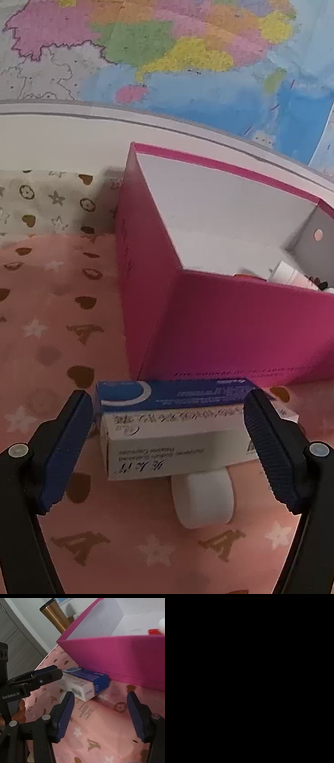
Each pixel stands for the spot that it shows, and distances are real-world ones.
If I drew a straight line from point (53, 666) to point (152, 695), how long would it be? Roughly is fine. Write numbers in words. twenty centimetres
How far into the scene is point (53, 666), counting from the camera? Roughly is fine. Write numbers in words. twenty-six centimetres
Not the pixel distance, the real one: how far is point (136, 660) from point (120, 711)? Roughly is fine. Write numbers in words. nine centimetres
